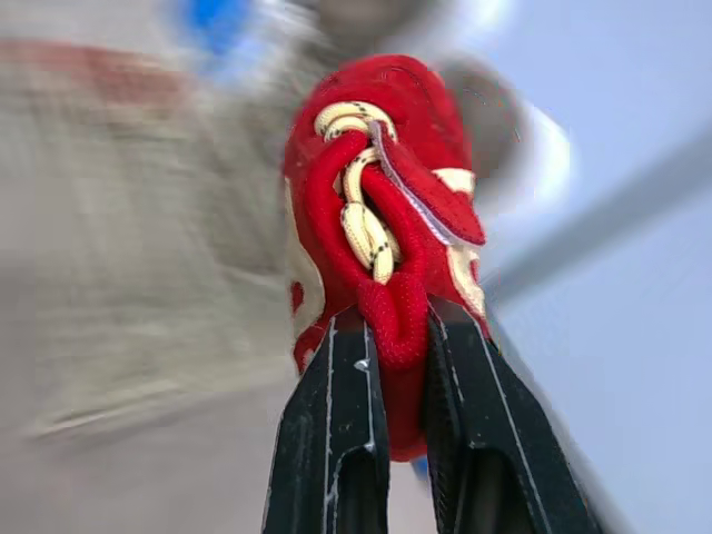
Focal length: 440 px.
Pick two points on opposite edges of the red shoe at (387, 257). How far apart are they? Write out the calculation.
True span ≈ 4.7 cm
Edges: (290, 263), (476, 253)
Span in the image = √((476 − 290)² + (263 − 253)²) = 186 px
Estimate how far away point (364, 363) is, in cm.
6.8
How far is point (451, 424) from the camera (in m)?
0.062
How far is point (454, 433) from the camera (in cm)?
6.1
